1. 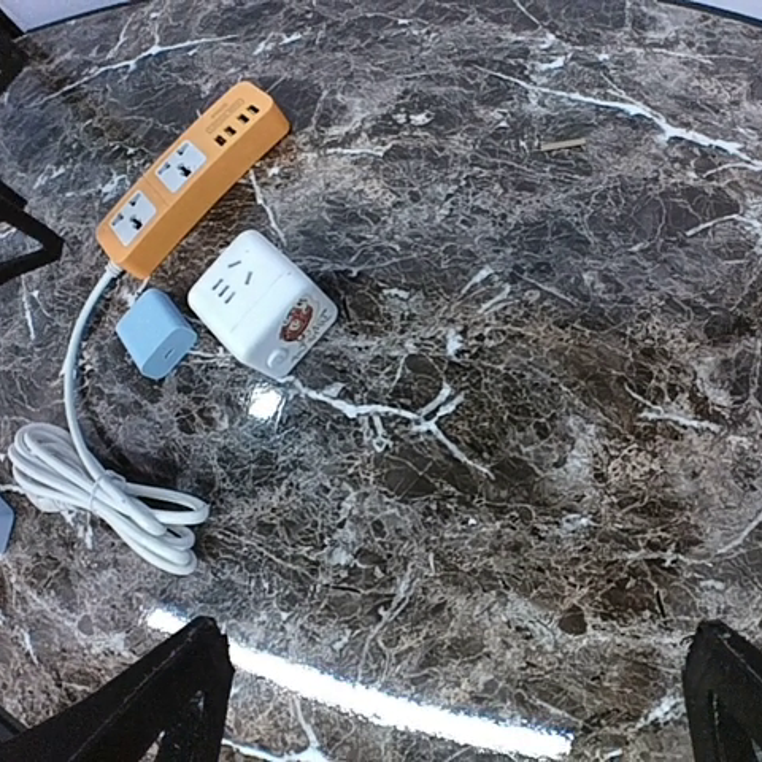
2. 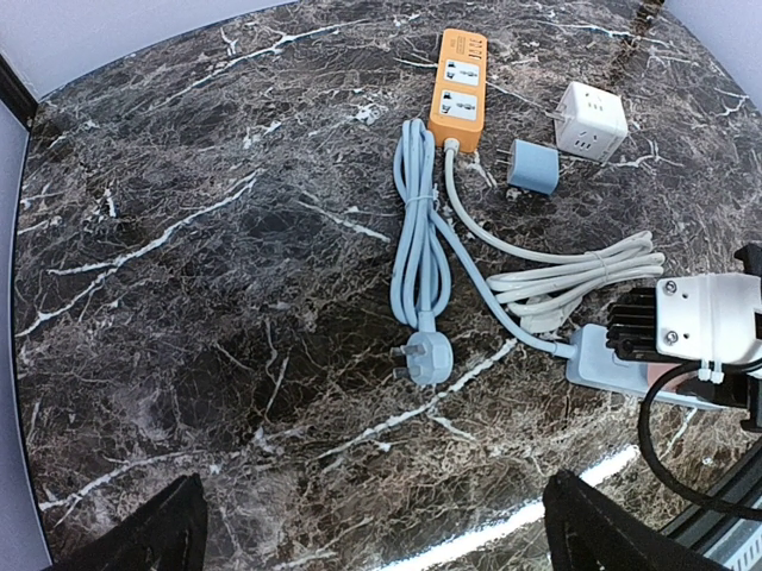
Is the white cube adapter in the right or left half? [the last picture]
right
